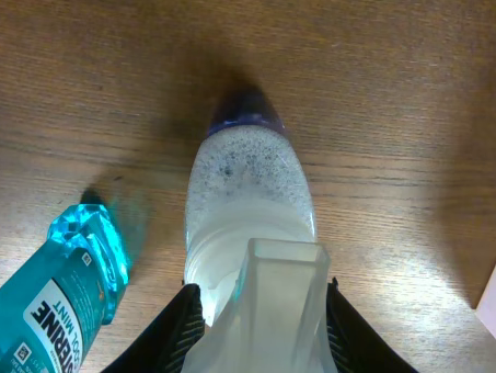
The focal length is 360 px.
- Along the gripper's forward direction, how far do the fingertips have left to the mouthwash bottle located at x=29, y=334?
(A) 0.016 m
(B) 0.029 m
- B
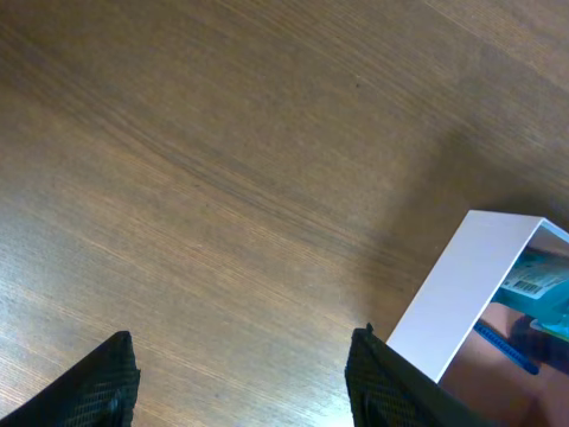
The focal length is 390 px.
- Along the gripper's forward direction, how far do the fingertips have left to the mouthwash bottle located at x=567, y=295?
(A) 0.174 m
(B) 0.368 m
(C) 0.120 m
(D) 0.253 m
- A
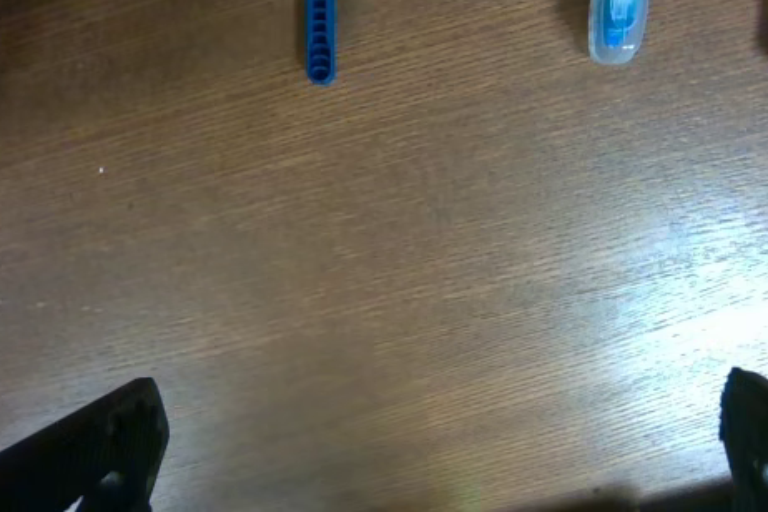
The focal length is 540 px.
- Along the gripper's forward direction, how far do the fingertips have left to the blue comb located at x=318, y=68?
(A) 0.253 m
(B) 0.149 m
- B
